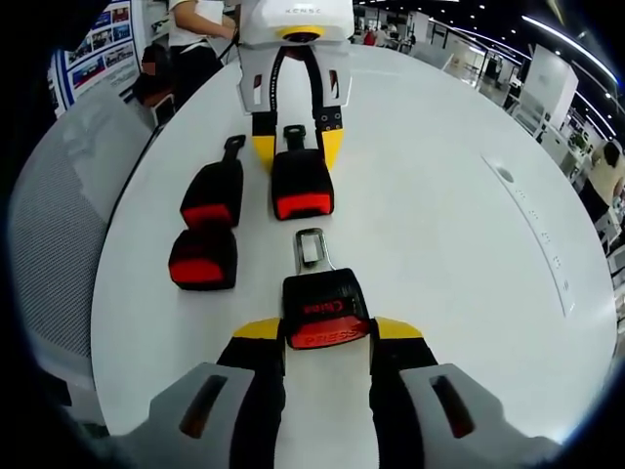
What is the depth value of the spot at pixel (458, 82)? Depth: 597 mm.
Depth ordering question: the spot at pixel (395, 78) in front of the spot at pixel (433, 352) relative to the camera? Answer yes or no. No.
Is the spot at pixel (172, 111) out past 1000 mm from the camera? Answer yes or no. Yes.
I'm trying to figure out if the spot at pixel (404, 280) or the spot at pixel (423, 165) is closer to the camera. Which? The spot at pixel (404, 280), by the look of it.
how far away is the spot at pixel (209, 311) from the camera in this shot Approximately 133 mm.
